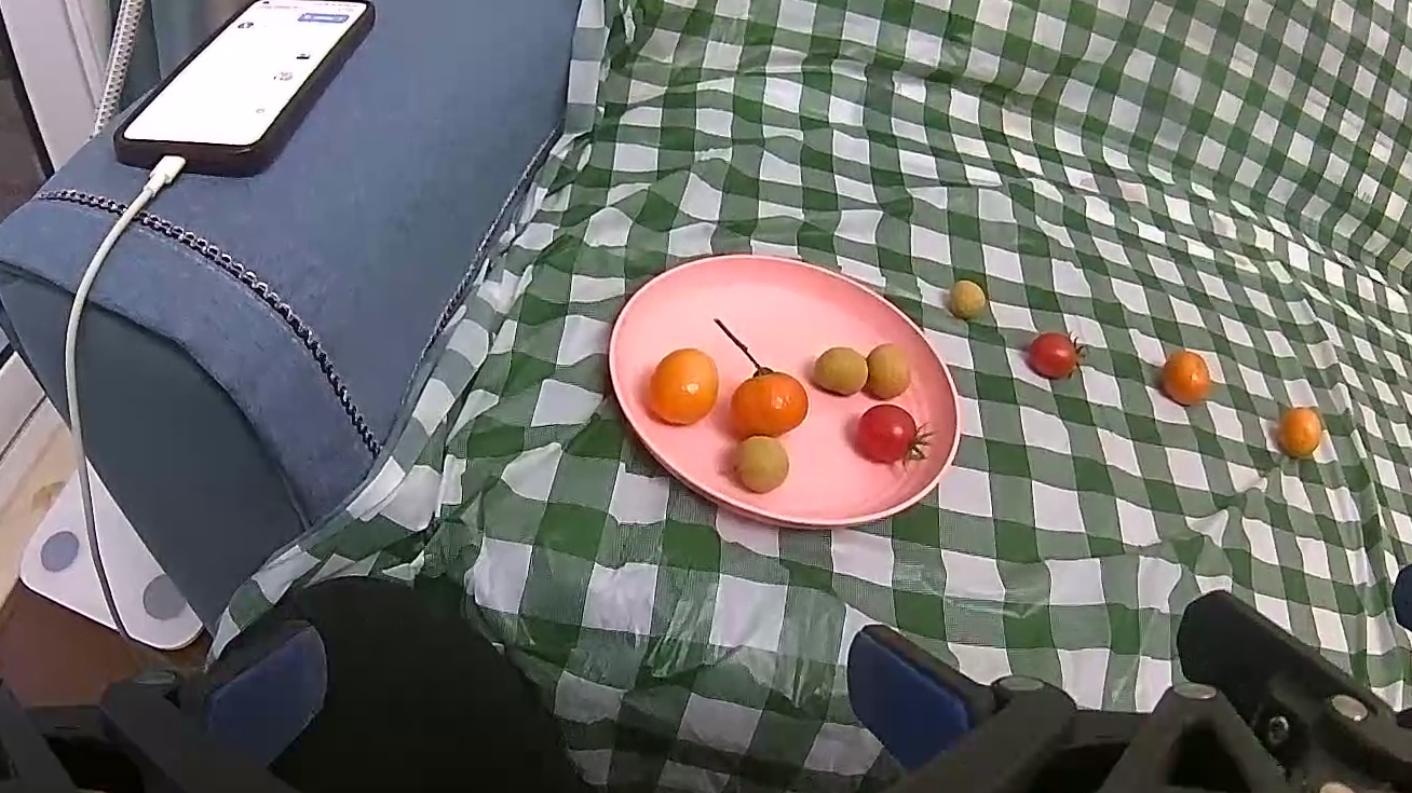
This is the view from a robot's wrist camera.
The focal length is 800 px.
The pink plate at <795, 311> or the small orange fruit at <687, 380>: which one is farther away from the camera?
pink plate
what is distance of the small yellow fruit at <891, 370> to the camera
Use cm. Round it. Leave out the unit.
44
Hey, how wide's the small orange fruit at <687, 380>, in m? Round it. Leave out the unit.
0.04
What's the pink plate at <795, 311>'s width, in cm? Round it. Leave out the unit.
20
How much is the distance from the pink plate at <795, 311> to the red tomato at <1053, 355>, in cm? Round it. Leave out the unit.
19
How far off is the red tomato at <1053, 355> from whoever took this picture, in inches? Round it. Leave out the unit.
19
